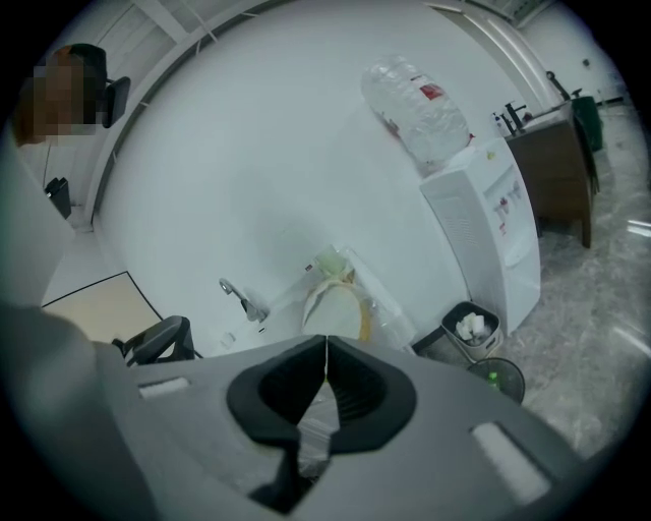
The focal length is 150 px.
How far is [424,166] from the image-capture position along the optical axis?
508mm

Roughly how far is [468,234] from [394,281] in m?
0.36

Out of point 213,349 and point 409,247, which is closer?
point 409,247

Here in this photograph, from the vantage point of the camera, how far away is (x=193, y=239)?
0.64 m

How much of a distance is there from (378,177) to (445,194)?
26.0 cm

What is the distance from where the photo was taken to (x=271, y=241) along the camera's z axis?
632 mm

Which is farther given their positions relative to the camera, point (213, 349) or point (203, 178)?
point (213, 349)

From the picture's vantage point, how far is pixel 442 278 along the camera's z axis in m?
0.65

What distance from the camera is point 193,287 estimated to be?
0.70 metres

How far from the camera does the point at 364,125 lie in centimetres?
51.4

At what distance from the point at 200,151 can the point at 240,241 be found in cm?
52.2

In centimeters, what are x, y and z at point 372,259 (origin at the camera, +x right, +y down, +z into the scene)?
(19.1, 0.6, 63.9)

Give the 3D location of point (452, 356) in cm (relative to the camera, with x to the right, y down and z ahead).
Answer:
(65.8, 52.1, 60.1)

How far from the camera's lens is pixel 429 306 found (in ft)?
2.24

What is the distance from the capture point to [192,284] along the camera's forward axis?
693 mm

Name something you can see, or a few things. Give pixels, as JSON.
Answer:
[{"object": "clear plastic bag", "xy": [387, 310]}]

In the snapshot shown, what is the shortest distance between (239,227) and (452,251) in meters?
0.99

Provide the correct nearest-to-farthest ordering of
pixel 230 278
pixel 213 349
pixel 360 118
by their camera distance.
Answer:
1. pixel 360 118
2. pixel 230 278
3. pixel 213 349
